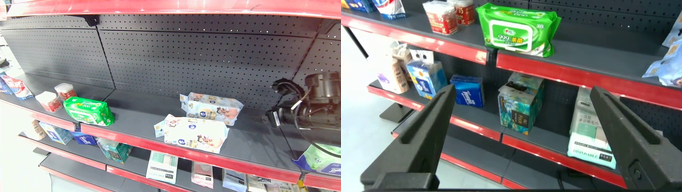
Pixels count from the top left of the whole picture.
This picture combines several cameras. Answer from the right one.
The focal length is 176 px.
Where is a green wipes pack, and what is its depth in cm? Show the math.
Pixel: (517, 26)
Endpoints: (480, 25), (553, 35)
Span in the image = √((553 - 480)² + (35 - 25)²) = 74 px
Real span ≈ 19.0 cm
Depth = focal length × real span / span in the image = 176 × 19.0 / 74 = 45.2 cm
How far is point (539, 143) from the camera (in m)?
0.729
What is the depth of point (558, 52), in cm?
49.2
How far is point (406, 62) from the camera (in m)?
0.884
